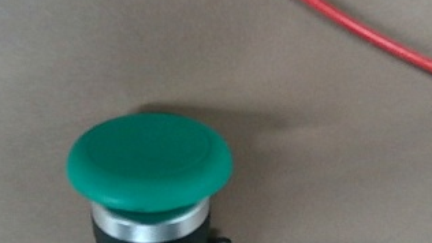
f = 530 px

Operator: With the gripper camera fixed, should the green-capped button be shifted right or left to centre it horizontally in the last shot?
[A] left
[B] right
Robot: B
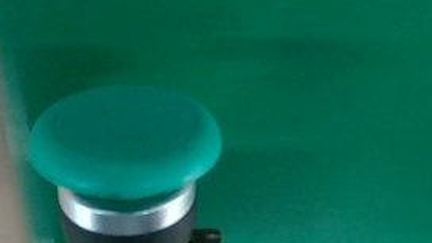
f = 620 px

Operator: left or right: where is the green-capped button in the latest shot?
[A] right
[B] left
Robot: B
